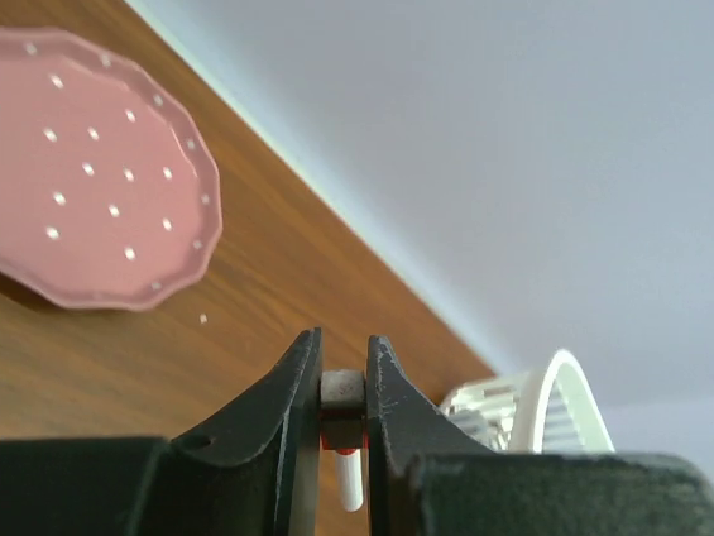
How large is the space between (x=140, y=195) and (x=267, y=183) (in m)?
0.15

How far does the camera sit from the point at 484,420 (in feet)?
1.94

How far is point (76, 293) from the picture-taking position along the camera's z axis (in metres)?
0.31

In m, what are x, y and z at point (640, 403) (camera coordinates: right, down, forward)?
(0.510, 0.245, 0.864)

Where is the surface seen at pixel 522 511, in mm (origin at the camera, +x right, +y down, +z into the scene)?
(11, 15, 31)

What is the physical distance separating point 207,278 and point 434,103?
26.7 cm

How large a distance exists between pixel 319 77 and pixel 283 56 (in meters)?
0.04

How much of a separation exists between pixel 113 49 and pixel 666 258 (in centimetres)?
61.7

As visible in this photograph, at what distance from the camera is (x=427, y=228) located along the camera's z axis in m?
0.61

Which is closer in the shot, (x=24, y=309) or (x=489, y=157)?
(x=24, y=309)

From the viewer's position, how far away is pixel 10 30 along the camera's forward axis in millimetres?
312

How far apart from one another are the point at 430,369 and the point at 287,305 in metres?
0.26

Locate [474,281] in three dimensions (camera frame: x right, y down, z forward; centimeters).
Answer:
(16.3, 1.8, 67.7)

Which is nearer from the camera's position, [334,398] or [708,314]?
[334,398]

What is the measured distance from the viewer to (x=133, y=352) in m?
0.34

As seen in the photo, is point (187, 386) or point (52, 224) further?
point (187, 386)

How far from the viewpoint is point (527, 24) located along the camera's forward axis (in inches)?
15.67

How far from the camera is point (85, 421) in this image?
308 millimetres

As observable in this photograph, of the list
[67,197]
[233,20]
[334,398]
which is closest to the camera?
[334,398]

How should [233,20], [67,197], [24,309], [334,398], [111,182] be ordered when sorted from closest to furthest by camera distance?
1. [334,398]
2. [24,309]
3. [67,197]
4. [111,182]
5. [233,20]

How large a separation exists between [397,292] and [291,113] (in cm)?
25.7

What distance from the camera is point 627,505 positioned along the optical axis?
3.1cm

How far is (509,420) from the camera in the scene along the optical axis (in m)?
0.66
